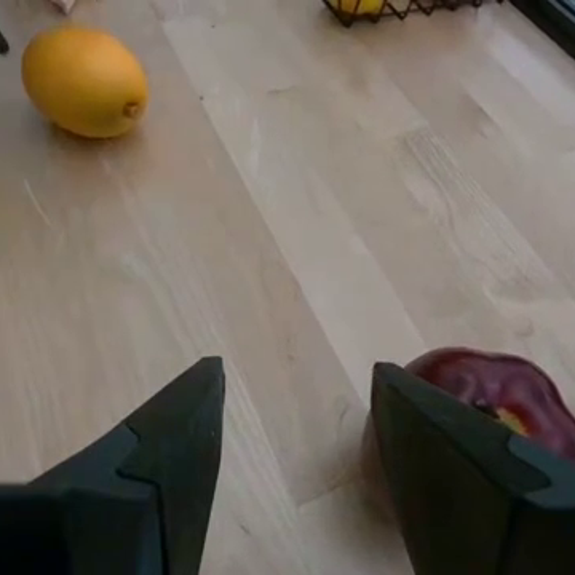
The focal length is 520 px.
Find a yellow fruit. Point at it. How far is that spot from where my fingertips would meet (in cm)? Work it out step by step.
Where the fingertips would meet: at (304, 378), depth ≈ 10.9 cm
Yellow fruit: at (85, 82), depth ≈ 27.8 cm
Forward = object depth − fingertip depth = 27.8 − 10.9 = 16.9 cm
Right of the fingertips ≈ -10.2 cm
Down from the fingertips ≈ -13.1 cm
Straight-line distance = √(forward² + right² + down²) = √(16.9² + (-10.2)² + (-13.1)²) = 23.7 cm
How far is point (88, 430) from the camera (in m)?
0.223
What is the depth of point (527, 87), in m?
0.383
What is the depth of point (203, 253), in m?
0.278
